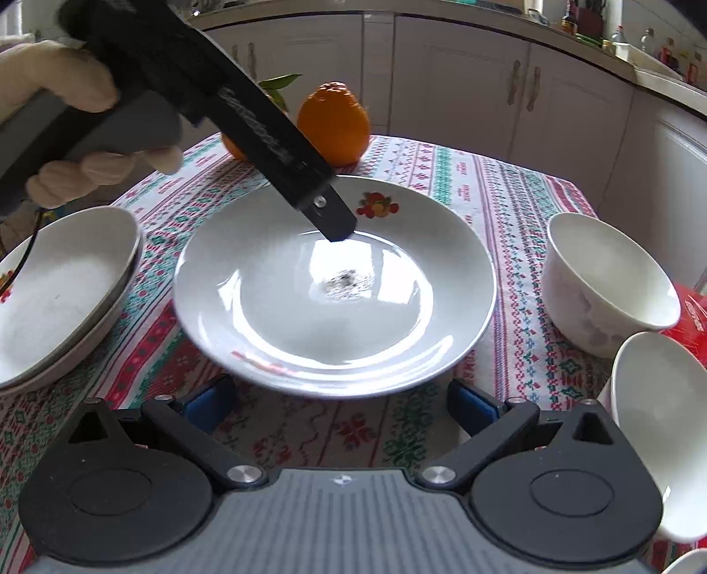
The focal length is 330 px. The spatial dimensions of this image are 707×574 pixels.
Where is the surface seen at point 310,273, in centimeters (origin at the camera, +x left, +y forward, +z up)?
(2.0, 20.7, 1.9)

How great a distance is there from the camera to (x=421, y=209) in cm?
22.2

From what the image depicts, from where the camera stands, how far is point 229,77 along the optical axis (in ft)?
0.283

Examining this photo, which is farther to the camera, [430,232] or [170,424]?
[430,232]

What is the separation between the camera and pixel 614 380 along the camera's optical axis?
9.3cm

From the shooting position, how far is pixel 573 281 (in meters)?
0.142

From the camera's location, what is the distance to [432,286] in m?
0.188

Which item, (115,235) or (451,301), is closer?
(451,301)

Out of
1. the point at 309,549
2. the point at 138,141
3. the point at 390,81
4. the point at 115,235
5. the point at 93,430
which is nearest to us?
the point at 309,549

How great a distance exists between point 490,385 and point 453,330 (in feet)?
0.124

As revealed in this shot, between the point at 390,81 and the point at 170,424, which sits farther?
the point at 390,81

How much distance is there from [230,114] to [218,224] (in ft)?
0.372

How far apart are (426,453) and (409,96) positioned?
0.951m

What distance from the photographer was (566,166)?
793mm

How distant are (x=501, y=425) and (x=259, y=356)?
10.9cm

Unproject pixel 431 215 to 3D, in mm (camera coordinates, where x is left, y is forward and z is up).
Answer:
(-62, 218, 61)

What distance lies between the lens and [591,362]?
16.1 centimetres

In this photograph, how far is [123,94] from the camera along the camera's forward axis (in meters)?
0.096

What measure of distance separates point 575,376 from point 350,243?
0.568 feet

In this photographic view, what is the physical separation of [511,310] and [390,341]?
93 millimetres

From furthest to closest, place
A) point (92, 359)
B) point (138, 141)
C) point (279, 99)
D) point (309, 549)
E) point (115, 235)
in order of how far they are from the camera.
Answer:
point (279, 99), point (115, 235), point (92, 359), point (138, 141), point (309, 549)

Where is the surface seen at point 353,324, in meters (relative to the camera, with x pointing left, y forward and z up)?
(-0.006, 0.177, -0.011)

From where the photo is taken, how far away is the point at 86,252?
0.203m
